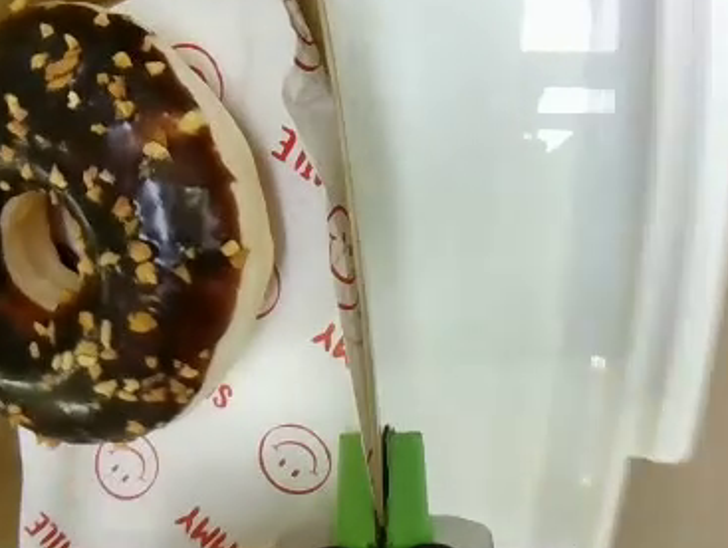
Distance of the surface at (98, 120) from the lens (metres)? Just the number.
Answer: 0.118
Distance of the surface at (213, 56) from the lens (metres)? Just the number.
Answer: 0.141
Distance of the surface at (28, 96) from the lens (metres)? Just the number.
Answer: 0.120
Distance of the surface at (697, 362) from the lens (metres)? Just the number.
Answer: 0.158
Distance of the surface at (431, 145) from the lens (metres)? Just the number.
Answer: 0.175
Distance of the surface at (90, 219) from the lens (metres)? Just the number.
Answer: 0.121
